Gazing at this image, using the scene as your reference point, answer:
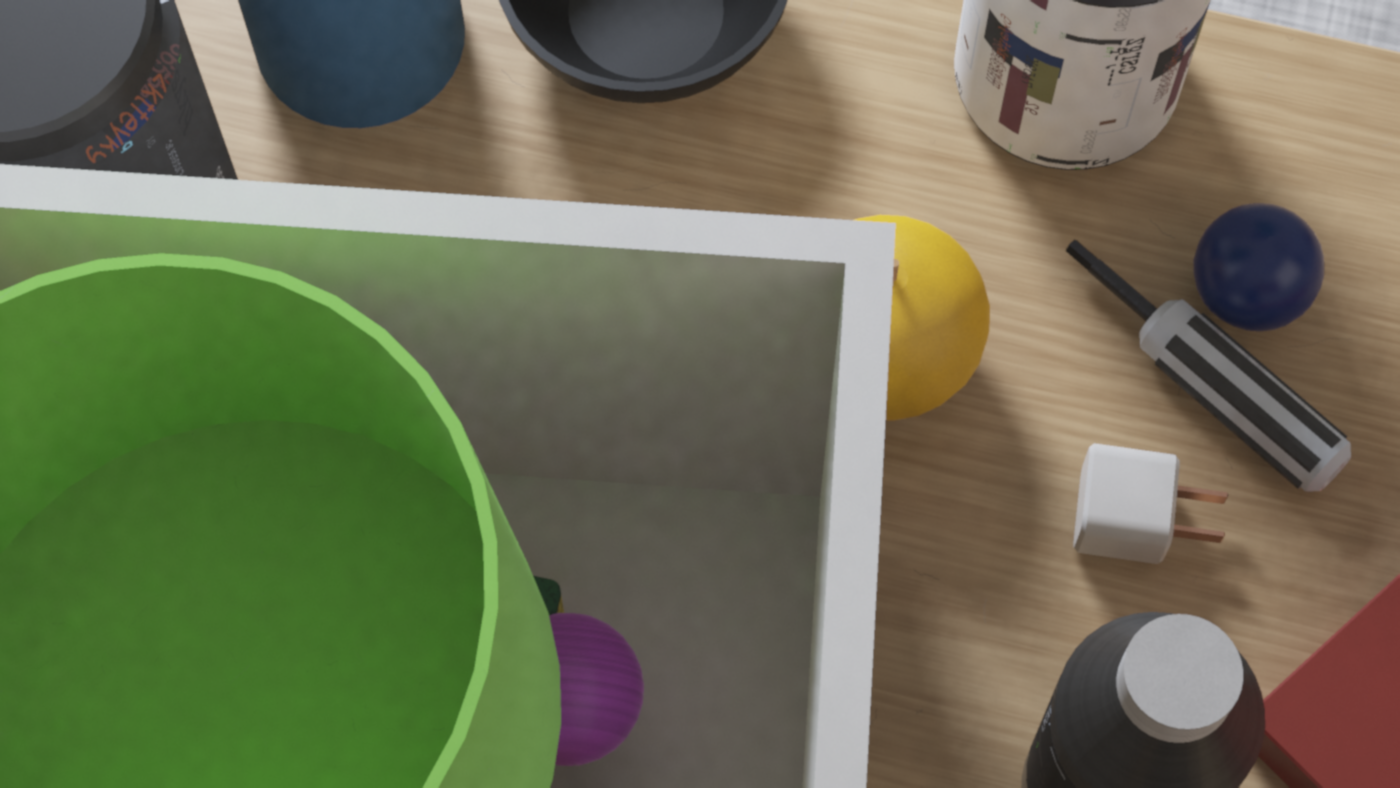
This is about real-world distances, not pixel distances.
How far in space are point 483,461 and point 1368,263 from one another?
0.29 m

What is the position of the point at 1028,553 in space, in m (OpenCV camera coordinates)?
(0.100, 0.049, 0.820)

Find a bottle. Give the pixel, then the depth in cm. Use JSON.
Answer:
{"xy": [1150, 710], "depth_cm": 67.4}

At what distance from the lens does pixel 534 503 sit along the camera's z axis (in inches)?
32.41

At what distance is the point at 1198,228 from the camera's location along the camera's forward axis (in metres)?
0.86

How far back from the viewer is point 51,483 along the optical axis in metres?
0.70

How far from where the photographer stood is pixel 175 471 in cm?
70.0

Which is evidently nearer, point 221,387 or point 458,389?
point 221,387

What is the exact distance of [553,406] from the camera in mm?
772

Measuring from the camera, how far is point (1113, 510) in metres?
0.80

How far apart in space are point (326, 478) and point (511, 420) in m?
0.10

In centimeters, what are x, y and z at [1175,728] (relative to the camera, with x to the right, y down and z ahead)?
(11.9, 8.4, 67.3)

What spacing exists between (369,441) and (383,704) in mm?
71

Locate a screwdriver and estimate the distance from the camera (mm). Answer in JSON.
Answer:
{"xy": [1232, 384], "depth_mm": 819}

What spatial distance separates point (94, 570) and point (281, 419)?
0.201 ft

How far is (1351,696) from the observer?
2.562 feet

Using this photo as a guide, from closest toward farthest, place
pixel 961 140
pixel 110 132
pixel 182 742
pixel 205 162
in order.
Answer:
pixel 182 742
pixel 110 132
pixel 205 162
pixel 961 140

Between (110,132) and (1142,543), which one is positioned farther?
(1142,543)

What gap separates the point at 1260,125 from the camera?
0.88 metres
